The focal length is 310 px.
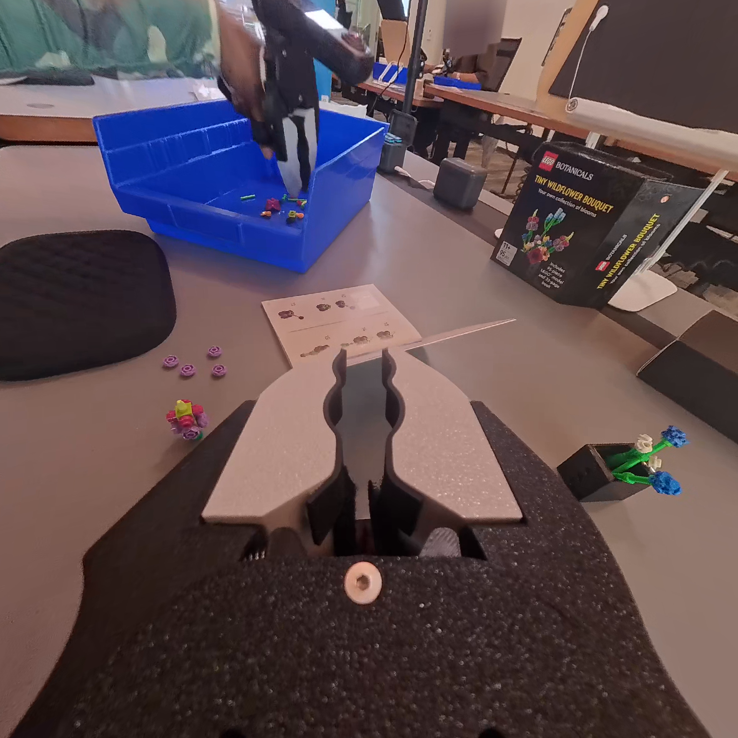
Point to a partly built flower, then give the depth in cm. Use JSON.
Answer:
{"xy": [186, 419], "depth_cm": 17.0}

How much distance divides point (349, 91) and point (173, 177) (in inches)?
119.14

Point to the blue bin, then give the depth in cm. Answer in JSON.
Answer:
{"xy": [223, 239], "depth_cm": 32.2}

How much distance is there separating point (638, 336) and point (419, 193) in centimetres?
42.5

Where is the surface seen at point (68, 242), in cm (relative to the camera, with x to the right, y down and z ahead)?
(-27.9, -11.8, 28.8)

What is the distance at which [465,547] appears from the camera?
0.063 metres

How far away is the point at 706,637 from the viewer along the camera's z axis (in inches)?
6.15

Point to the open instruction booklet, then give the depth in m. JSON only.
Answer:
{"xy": [339, 319], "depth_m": 0.290}

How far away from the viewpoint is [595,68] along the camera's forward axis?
0.357 meters

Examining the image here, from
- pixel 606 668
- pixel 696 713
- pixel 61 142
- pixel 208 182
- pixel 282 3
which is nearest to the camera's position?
pixel 606 668

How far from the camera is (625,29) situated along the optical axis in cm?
33.4

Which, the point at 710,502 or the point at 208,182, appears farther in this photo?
the point at 208,182

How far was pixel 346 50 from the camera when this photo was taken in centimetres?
28.6

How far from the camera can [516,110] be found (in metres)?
1.525

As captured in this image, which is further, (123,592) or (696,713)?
(696,713)

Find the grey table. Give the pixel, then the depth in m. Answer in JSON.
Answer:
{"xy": [507, 384], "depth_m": 0.262}

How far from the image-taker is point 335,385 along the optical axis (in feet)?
0.334

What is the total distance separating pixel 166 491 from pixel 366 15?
6.921 meters

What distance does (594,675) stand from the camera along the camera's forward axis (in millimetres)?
41

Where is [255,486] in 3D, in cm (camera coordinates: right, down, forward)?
(-2.5, 2.6, 6.9)

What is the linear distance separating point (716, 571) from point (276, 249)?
0.399 metres
